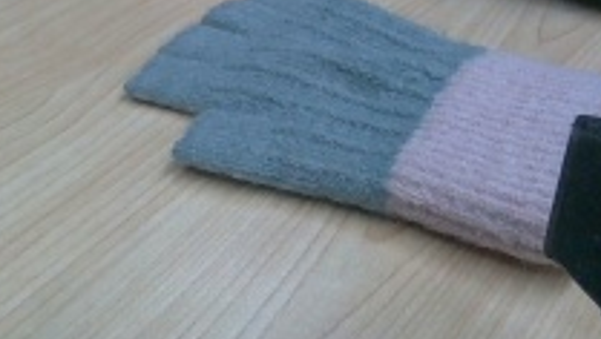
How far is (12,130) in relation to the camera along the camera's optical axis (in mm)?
208

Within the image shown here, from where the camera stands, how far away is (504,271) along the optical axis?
0.170 m

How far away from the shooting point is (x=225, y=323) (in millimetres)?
154

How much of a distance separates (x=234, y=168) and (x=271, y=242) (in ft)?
0.087

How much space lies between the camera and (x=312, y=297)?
16.1 centimetres

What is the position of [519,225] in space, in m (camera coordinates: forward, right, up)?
(0.164, 0.052, -0.013)

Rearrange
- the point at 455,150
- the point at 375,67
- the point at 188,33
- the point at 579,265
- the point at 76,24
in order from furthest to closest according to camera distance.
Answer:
the point at 76,24 → the point at 188,33 → the point at 375,67 → the point at 455,150 → the point at 579,265

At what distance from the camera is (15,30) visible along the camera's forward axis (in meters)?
0.264

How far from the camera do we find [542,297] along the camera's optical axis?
165 millimetres

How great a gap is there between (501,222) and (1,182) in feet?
0.478

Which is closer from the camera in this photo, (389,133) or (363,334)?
(363,334)

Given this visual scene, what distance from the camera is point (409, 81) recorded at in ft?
0.687

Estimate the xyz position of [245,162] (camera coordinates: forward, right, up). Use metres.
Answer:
(0.187, -0.017, 0.002)

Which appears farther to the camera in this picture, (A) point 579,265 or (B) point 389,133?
(B) point 389,133

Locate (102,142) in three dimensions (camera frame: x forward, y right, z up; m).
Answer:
(0.204, -0.067, 0.009)

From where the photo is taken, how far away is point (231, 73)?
22.0cm

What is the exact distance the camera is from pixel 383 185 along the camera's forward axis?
177 millimetres

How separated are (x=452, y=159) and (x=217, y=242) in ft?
0.223

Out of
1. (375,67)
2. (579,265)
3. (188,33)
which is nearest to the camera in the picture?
(579,265)

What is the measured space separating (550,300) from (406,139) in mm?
55

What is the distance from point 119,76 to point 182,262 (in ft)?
0.328

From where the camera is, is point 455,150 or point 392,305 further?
point 455,150
